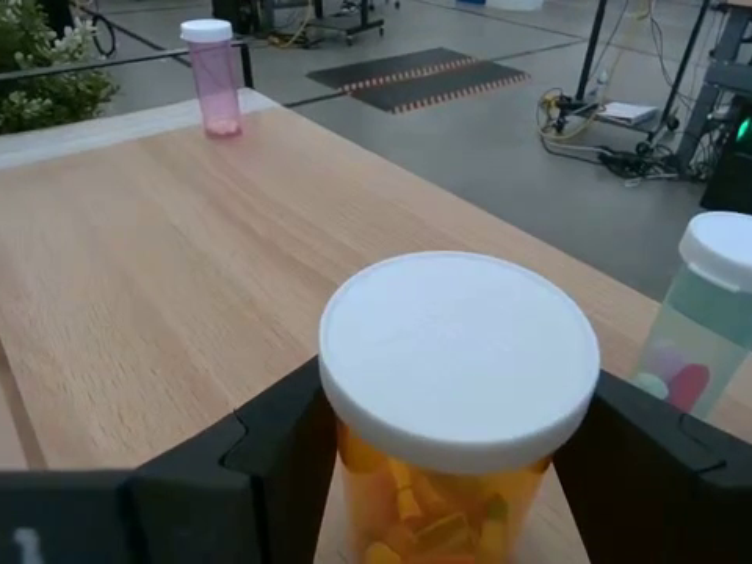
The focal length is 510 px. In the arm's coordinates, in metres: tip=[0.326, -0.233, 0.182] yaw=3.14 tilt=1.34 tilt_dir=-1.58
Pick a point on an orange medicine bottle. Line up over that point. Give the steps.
Orange medicine bottle: at (458, 390)
Going straight down, the gripper lands at: (440, 370)
Error right in the image ≈ -0.001 m
Error up in the image ≈ -0.026 m
Image right, in the arm's axes = (cos(yaw), sin(yaw)) = (cos(3.14), sin(3.14)) = (-1.000, 0.002)
Image up, in the arm's axes = (-sin(yaw), cos(yaw)) = (-0.002, -1.000)
Move = error right × image right + error up × image up = -0.001 × (-1.000, 0.002) + (-0.026) × (-0.002, -1.000) = (0.001, 0.026) m
New position = tip + move = (0.326, -0.233) + (0.001, 0.026) = (0.327, -0.207) m
Length of the move = √(0.001² + 0.026²) = 0.026 m
Lined up before moving (within 0.02 m)? 0.026 ≥ 0.02, so no
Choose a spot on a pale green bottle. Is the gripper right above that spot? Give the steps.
Pale green bottle: at (708, 314)
Going straight down, the gripper lands at: (440, 370)
Error right in the image ≈ 0.065 m
Error up in the image ≈ 0.016 m
Image right, in the arm's axes = (cos(yaw), sin(yaw)) = (cos(3.14), sin(3.14)) = (-1.000, 0.002)
Image up, in the arm's axes = (-sin(yaw), cos(yaw)) = (-0.002, -1.000)
Move = error right × image right + error up × image up = 0.065 × (-1.000, 0.002) + 0.016 × (-0.002, -1.000) = (-0.065, -0.016) m
New position = tip + move = (0.326, -0.233) + (-0.065, -0.016) = (0.261, -0.249) m
Length of the move = √((-0.065)² + (-0.016)²) = 0.067 m
Lined up (within 0.02 m)? 0.067 ≥ 0.02, so no
